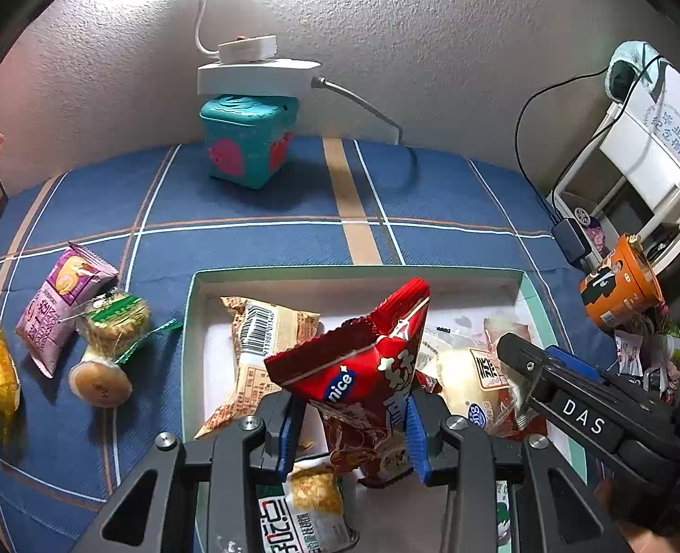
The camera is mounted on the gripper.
The point at (552, 128) has a depth from the camera of 36.2 cm.
The estimated depth of the point at (232, 207) from the camera is 24.9 cm.
Judging by eye, the point at (350, 197) is 28.6 cm from the camera.
From the point at (552, 128) to the point at (408, 247) it is 43.2 cm.
The camera sees the point at (408, 247) at a depth of 26.0 cm.
Of the two, the point at (484, 250) and the point at (252, 303), the farther is the point at (484, 250).
From where the picture was taken, the point at (240, 371) is about 12.8 cm away.
